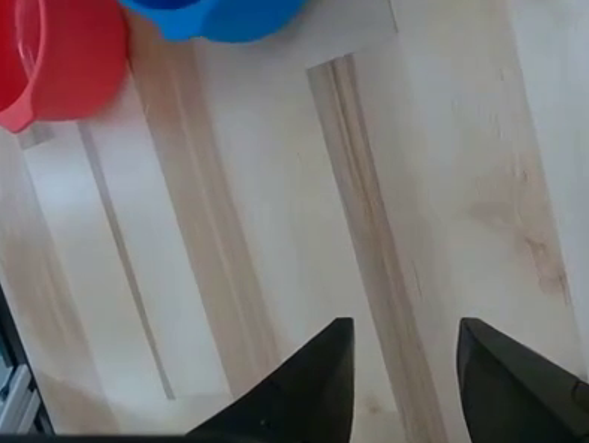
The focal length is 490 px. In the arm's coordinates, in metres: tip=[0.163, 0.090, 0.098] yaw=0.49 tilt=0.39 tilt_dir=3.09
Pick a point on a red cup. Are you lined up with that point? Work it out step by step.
Red cup: at (12, 47)
Going straight down, the gripper lands at: (472, 266)
Error right in the picture ~ -0.219 m
Error up in the picture ~ 0.100 m
Picture right, in the arm's axes = (cos(yaw), sin(yaw)) = (cos(0.49), sin(0.49)) = (0.882, 0.471)
Picture up, in the arm's axes = (-sin(yaw), cos(yaw)) = (-0.471, 0.882)
Move = error right * picture right + error up * picture up = -0.219 * (0.882, 0.471) + 0.100 * (-0.471, 0.882) = (-0.240, -0.015) m
Goal = tip + move = (0.163, 0.090) + (-0.240, -0.015) = (-0.077, 0.075) m
Length of the move = sqrt((-0.240)**2 + (-0.015)**2) = 0.240 m
Lined up (within 0.02 m)? 0.240 >= 0.02, so no
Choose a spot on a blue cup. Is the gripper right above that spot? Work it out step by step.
Blue cup: at (230, 14)
Going straight down, the gripper lands at: (472, 266)
Error right in the picture ~ -0.079 m
Error up in the picture ~ 0.093 m
Picture right, in the arm's axes = (cos(yaw), sin(yaw)) = (cos(0.49), sin(0.49)) = (0.882, 0.471)
Picture up, in the arm's axes = (-sin(yaw), cos(yaw)) = (-0.471, 0.882)
Move = error right * picture right + error up * picture up = -0.079 * (0.882, 0.471) + 0.093 * (-0.471, 0.882) = (-0.113, 0.045) m
Goal = tip + move = (0.163, 0.090) + (-0.113, 0.045) = (0.050, 0.135) m
Length of the move = sqrt((-0.113)**2 + 0.045**2) = 0.122 m
Lined up (within 0.02 m)? 0.122 >= 0.02, so no
